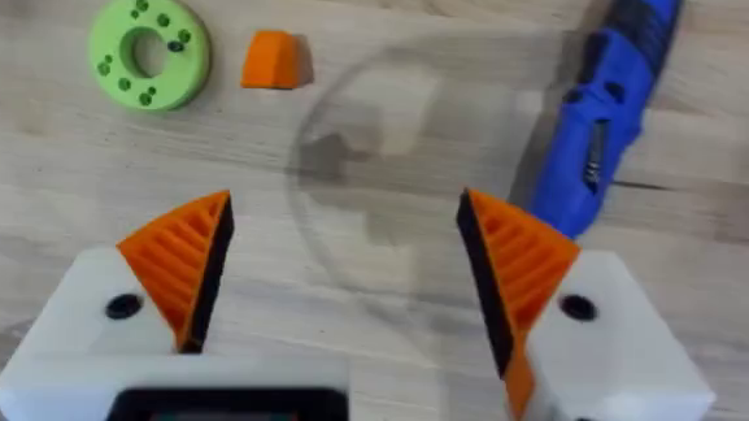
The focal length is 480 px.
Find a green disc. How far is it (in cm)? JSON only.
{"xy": [142, 12], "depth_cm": 35.1}
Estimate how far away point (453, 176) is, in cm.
37.5
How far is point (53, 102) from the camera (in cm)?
38.9
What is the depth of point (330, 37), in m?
0.363
